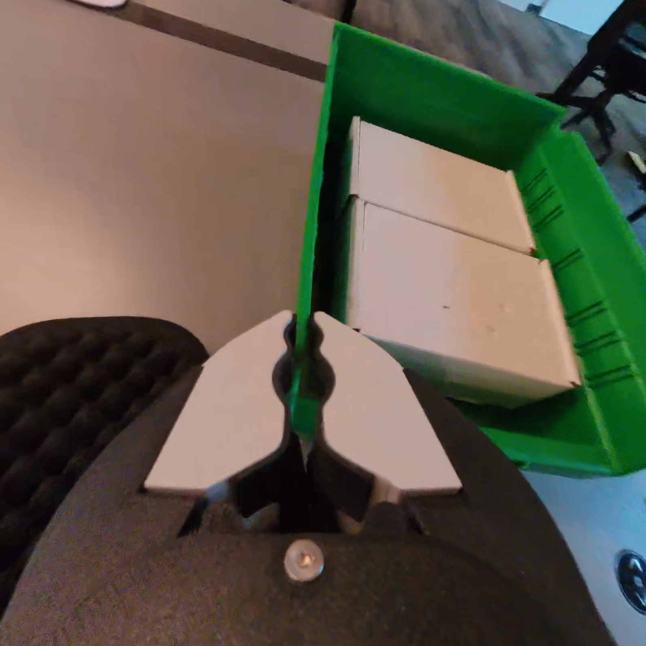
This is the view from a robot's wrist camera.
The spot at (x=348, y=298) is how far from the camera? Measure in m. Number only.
0.191
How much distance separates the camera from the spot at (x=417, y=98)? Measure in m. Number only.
0.293
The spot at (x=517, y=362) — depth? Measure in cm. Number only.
20.2
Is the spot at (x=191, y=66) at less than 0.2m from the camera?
No
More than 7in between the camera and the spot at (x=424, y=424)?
No
